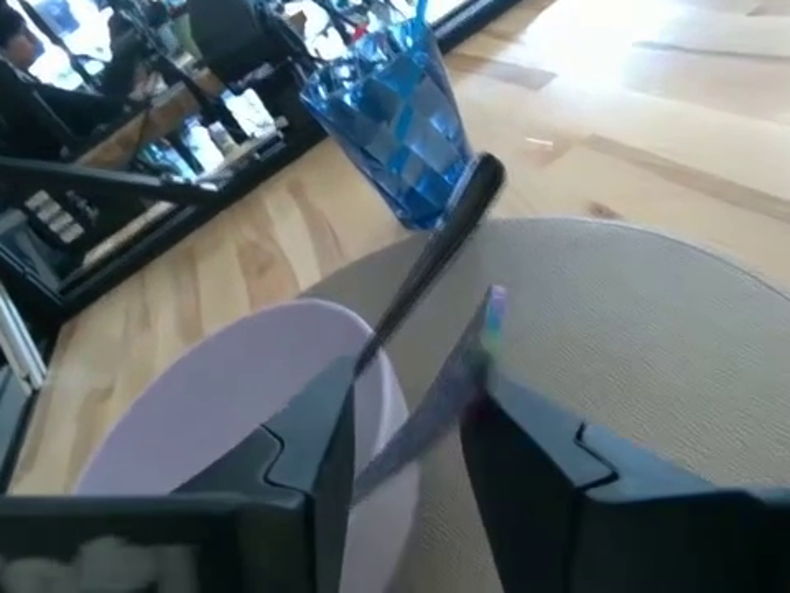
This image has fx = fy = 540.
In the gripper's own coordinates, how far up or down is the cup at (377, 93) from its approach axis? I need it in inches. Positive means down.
-2.1
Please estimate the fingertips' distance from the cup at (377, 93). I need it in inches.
8.9
